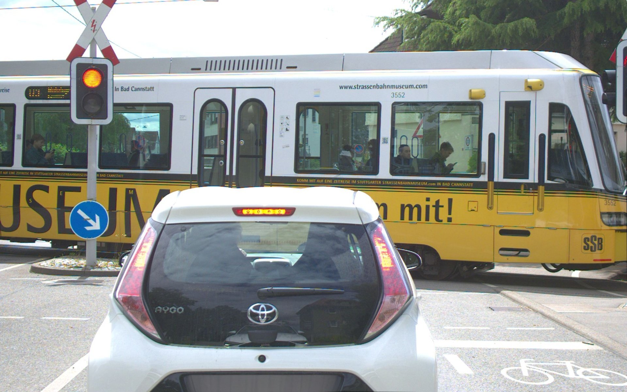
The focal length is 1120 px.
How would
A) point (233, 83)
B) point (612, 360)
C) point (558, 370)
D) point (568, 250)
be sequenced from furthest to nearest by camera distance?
1. point (233, 83)
2. point (568, 250)
3. point (612, 360)
4. point (558, 370)

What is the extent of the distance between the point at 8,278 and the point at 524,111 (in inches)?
320

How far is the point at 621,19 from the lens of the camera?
24879 mm

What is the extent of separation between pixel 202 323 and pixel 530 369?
188 inches

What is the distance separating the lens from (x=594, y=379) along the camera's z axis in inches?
347

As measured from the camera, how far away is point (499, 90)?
17.4 metres

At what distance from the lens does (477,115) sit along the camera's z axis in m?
17.5

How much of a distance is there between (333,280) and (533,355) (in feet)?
17.9

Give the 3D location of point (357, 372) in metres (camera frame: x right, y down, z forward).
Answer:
(0.20, 0.79, 4.92)

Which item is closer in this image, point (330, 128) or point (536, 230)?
point (536, 230)

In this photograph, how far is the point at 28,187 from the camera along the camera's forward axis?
20896 mm

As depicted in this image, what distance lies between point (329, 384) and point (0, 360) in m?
5.11

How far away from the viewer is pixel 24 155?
2108 cm

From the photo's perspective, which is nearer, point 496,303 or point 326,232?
point 326,232

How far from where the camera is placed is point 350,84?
18.4 meters

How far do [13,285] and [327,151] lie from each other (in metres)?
7.52

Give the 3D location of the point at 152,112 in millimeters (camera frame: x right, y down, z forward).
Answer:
(-3228, -1608, 22663)

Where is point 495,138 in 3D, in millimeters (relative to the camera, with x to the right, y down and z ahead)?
(3117, -894, 18933)

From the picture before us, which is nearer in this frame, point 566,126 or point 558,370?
point 558,370

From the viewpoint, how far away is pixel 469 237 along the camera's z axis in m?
17.5

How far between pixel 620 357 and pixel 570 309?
3867 millimetres

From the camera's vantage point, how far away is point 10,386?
26.6 ft

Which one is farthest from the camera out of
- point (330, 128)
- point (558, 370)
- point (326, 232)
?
point (330, 128)
